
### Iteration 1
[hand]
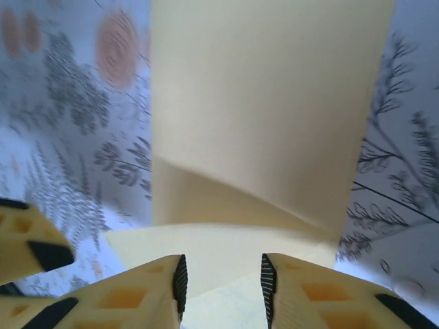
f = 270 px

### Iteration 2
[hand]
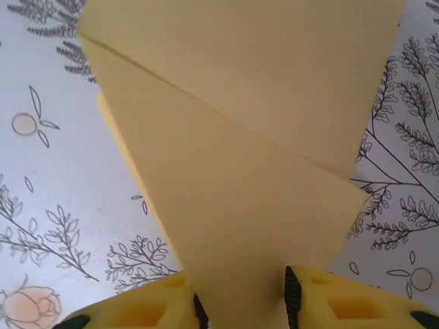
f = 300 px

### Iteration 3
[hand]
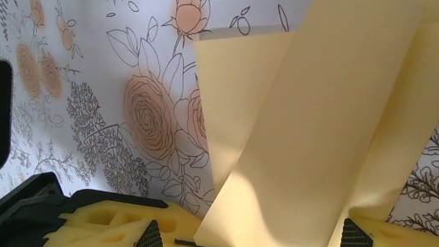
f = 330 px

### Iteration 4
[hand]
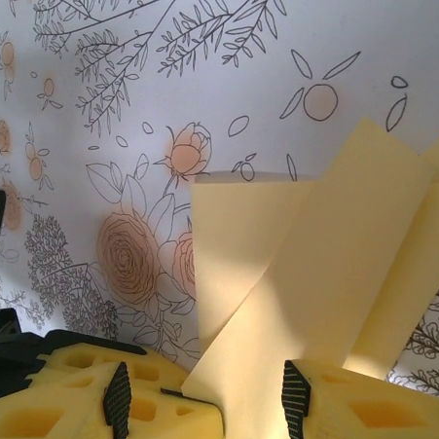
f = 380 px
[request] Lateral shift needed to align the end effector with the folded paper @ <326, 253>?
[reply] 3.1 centimetres right
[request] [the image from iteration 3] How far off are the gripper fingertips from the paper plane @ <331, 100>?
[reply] approximately 4.4 centimetres
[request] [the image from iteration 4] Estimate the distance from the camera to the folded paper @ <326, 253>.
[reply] approximately 9.8 centimetres
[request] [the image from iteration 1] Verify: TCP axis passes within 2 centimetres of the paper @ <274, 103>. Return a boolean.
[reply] false
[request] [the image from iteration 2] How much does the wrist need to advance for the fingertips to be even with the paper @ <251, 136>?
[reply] approximately 3.3 centimetres
